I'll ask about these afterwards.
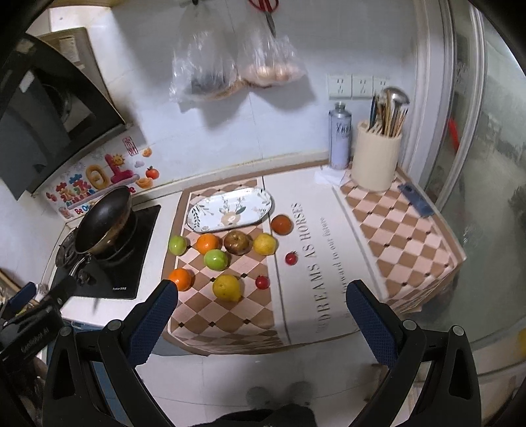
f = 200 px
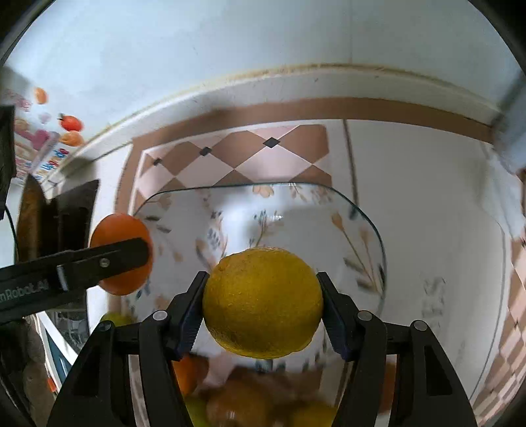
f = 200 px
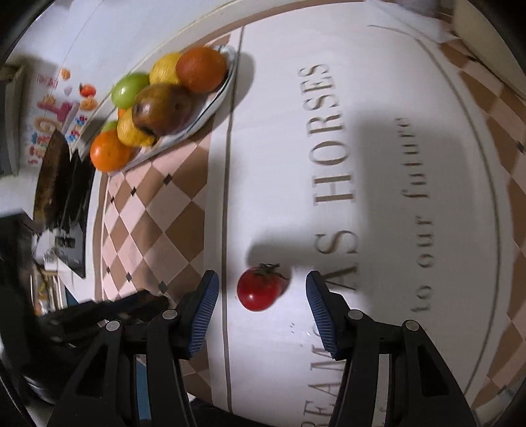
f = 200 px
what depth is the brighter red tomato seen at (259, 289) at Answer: 0.119 m
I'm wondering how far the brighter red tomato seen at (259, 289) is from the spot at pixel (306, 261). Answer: 0.037 m
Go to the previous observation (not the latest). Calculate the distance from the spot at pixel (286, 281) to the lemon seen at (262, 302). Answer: 0.014 m
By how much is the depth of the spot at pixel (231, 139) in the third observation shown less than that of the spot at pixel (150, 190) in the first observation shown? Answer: 0.592 m
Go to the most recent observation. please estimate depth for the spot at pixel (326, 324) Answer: 0.075 m
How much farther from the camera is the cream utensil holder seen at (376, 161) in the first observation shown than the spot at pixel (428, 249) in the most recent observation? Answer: 0.413 m
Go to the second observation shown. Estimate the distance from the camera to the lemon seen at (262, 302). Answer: 0.077 m
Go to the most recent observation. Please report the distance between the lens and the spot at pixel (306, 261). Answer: 0.133 m
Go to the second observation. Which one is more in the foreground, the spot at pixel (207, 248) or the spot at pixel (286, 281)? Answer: the spot at pixel (286, 281)
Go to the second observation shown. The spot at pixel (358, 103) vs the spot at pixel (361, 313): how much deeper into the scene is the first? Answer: 0.117 m
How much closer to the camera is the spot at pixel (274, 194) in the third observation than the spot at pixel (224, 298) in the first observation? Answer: 0.272 m
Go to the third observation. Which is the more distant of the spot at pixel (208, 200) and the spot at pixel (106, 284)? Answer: the spot at pixel (106, 284)
